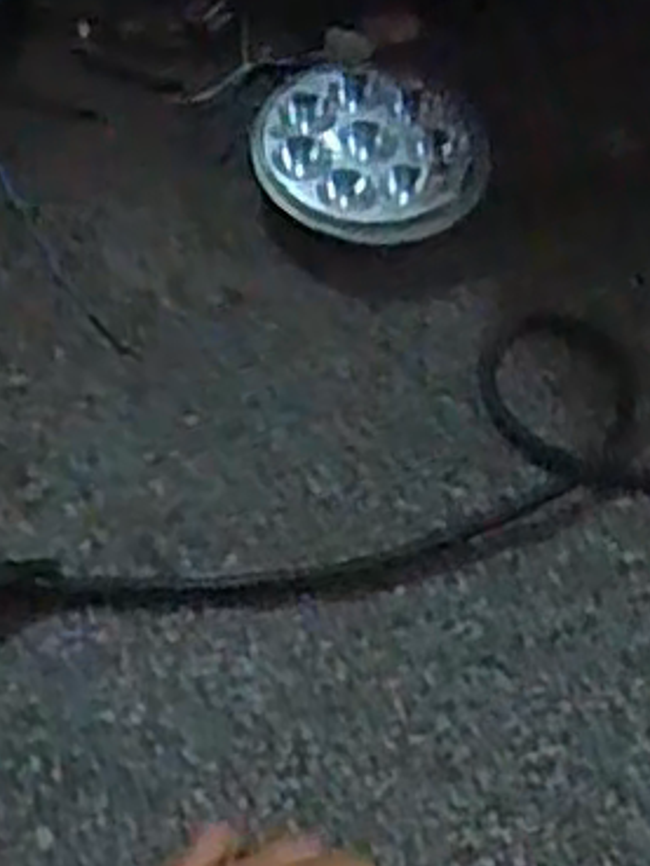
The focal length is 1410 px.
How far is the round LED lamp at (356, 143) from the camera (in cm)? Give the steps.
Endpoints: (249, 154), (490, 154)
Physical size ≈ 14.2 cm
Apparent size = 490 − 249 = 241 px
Distance from the camera = focal length × physical size / apparent size = 1410 × 14.2 / 241 = 83.1 cm
